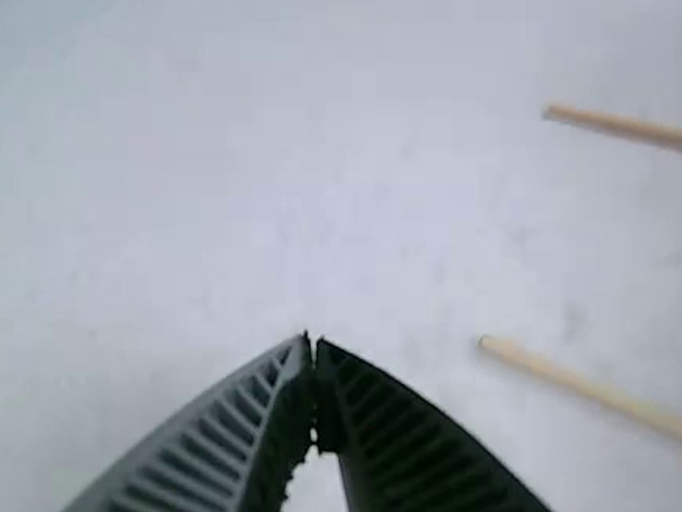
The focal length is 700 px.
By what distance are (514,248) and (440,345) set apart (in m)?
0.05

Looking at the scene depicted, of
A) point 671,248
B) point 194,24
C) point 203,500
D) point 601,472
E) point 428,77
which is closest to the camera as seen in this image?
point 203,500

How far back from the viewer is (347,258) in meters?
0.27

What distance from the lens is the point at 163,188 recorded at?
12.43 inches

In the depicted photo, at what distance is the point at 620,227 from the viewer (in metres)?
0.26

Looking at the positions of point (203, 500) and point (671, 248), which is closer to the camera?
point (203, 500)

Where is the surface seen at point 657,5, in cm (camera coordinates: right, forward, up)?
(15.1, 33.0, 11.9)

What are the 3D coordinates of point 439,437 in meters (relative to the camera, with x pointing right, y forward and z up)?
(0.014, 0.104, -0.026)

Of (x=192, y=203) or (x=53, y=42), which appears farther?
(x=53, y=42)

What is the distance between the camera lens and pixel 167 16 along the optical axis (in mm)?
403

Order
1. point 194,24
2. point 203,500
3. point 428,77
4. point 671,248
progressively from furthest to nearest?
1. point 194,24
2. point 428,77
3. point 671,248
4. point 203,500

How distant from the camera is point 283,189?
0.992 ft

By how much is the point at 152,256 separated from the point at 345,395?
7.63 inches

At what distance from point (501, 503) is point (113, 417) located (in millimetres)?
189

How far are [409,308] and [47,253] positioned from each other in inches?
6.28

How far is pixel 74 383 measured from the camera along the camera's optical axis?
10.29 inches

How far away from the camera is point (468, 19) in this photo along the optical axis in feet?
1.15

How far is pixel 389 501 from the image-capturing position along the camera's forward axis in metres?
0.09

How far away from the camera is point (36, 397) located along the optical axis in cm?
26.1

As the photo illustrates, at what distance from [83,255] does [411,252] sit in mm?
139

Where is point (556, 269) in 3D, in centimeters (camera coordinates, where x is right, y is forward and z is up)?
(7.8, 25.3, -0.5)

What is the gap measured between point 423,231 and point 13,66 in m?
0.27

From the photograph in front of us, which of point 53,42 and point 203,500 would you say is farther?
point 53,42
